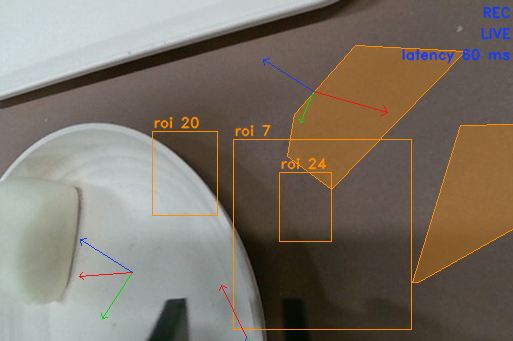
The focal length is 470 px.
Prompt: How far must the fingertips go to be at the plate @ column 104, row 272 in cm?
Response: The plate @ column 104, row 272 lies roughly 8.8 cm from the fingertips.

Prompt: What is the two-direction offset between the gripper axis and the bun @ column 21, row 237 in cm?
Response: The alignment correction needed for the bun @ column 21, row 237 in the tool frame is 10.1 cm to the left and 1.6 cm up.

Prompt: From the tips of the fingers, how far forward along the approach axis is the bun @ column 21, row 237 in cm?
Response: For the fingertips to be even with the bun @ column 21, row 237, the arm must advance 5.4 cm.

